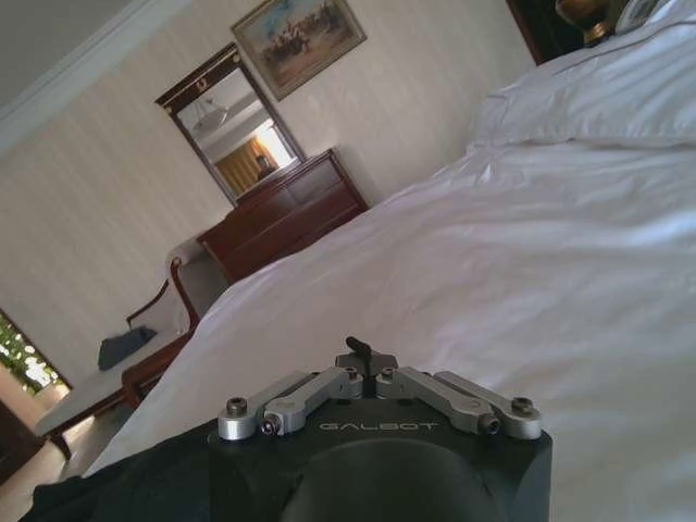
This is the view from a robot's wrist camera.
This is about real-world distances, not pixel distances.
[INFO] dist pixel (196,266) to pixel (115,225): 98 centimetres
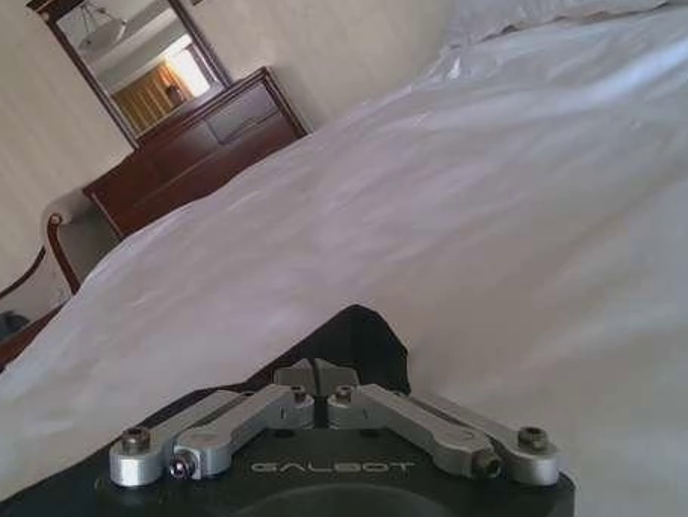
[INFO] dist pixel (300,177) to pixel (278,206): 12 centimetres
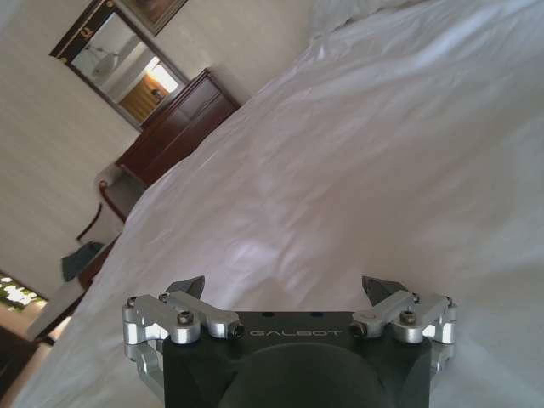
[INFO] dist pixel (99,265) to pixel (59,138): 219 centimetres
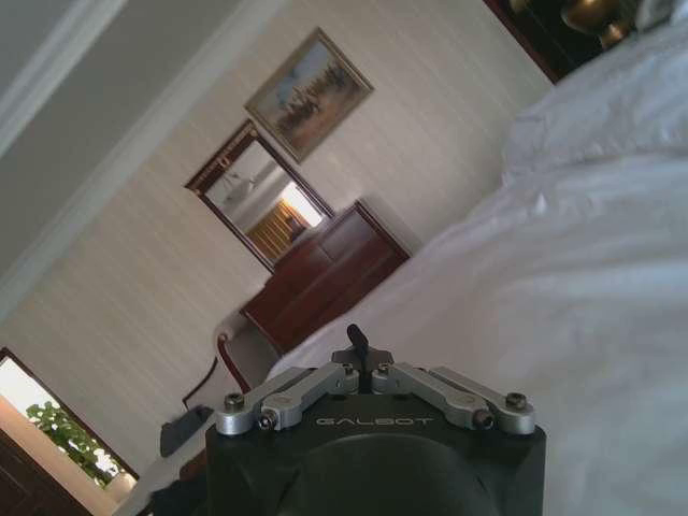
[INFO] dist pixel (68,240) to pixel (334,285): 234 centimetres
